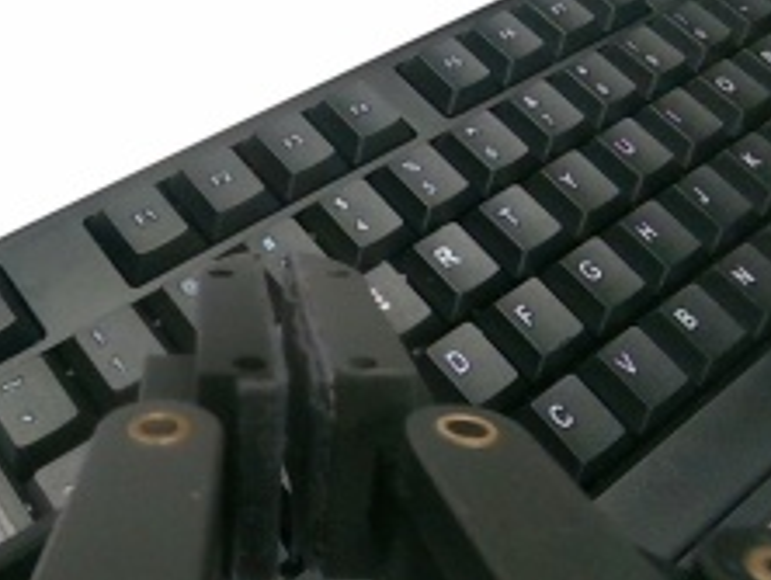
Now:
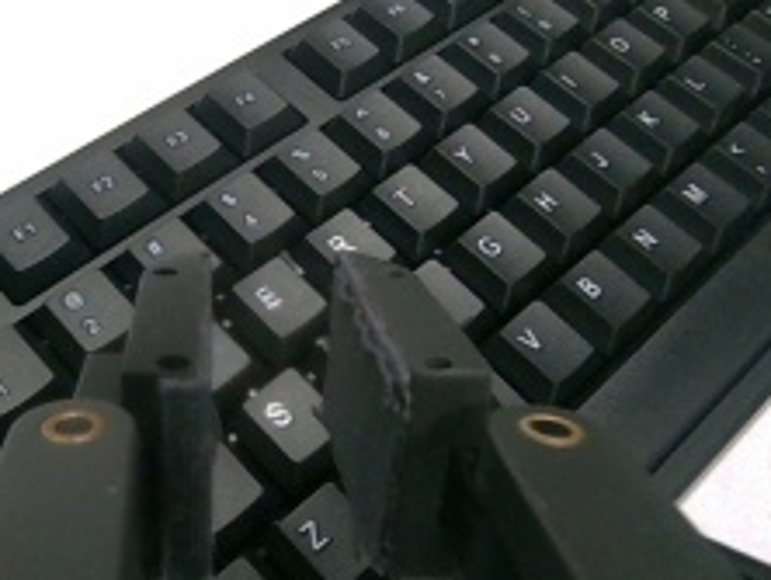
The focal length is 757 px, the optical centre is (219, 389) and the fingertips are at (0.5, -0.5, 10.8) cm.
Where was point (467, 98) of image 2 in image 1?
[573, 126]
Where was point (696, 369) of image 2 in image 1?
out of view
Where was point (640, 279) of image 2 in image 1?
[736, 315]
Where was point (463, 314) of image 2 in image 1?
[562, 334]
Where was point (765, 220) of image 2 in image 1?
out of view
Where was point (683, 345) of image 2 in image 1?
out of view
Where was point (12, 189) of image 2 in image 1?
[133, 175]
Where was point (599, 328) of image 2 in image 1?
[693, 358]
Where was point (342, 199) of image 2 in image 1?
[449, 213]
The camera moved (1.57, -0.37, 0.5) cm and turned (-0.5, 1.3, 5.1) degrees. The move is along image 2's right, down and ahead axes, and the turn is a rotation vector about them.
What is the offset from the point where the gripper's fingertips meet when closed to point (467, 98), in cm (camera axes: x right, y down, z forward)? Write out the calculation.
Same point in image 1: (573, 126)
Lens distortion: small
Corrected for the turn = (573, 126) rotated by (0.5, -1.3, -5.1) degrees = (529, 92)
Disparity in x = 529 − 467 = 62 px
Pixels from centre = 529 − 219 = 310 px
Depth = (focal length × move right − pixels from centre × move ahead) ÷ disparity = (757 × 1.57 − 310 × 0.5) ÷ 62 = (1188.49 − 155) ÷ 62 = 1033.49 ÷ 62 = 16.7 cm
Right of the camera = (x − centre x) × depth ÷ focal length = (467 − 219) × 16.7 ÷ 757 = 5.5 cm
Down from the camera = (y − centre y) × depth ÷ focal length = (98 − 389) × 16.7 ÷ 757 = -6.4 cm
Offset = (right, down, depth) − fingertips = (5.5, -6.4, 16.7) − (0.5, -0.5, 10.8) = (5.0, -5.9, 5.9) cm
Would the fingertips close on that exact spot? no
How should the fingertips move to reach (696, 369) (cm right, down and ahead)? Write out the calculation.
Same point in image 1: out of view, so can't triangulate
Estimated depth ≈ 14.1 cm
Right of the camera = (x − centre x) × depth ÷ focal length = (696 − 219) × 14.1 ÷ 757 = 8.9 cm
Down from the camera = (y − centre y) × depth ÷ focal length = (369 − 389) × 14.1 ÷ 757 = -0.4 cm
Offset = (right, down, depth) − fingertips = (8.9, -0.4, 14.1) − (0.5, -0.5, 10.8) = (8.4, 0.1, 3.3) cm
Would the fingertips close on that exact spot? no
